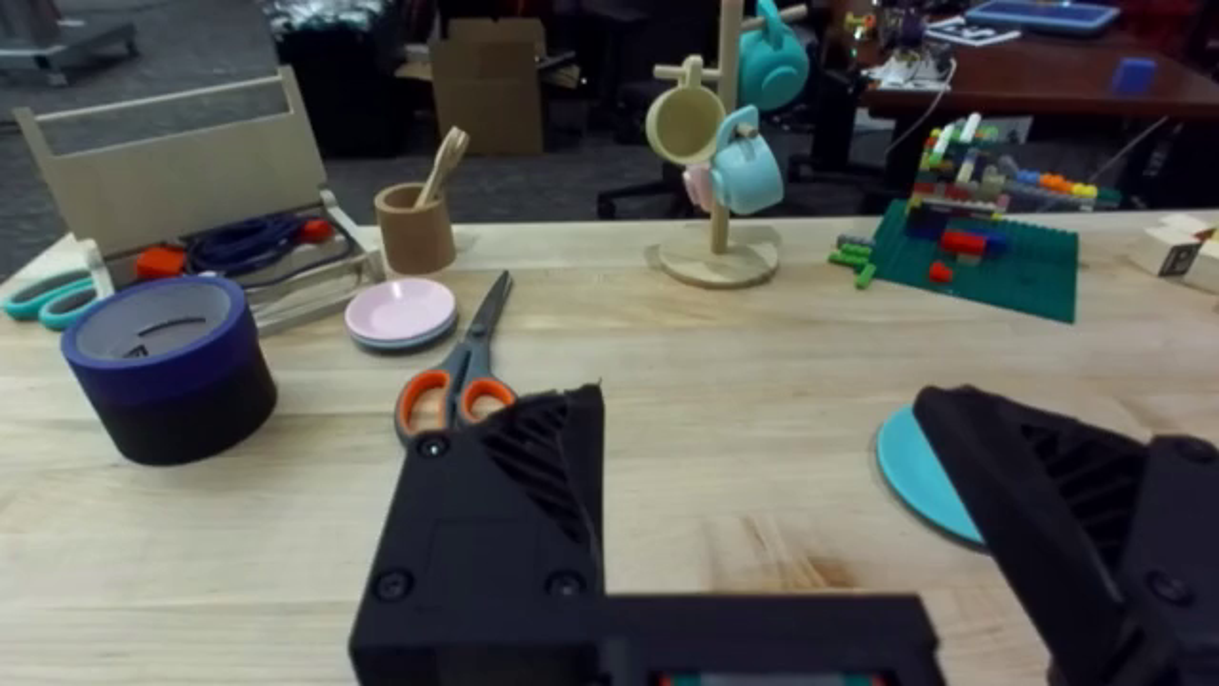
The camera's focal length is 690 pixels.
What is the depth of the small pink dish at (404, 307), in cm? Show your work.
Real size ≈ 7.9 cm
Edge pixels: (347, 309), (454, 309)
Size in the image = 454 − 347 = 107 px
Depth = focal length × real size / size in the image = 690 × 7.9 / 107 = 50.9 cm
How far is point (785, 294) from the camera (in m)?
0.56
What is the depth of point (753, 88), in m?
0.51
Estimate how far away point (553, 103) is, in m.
3.76
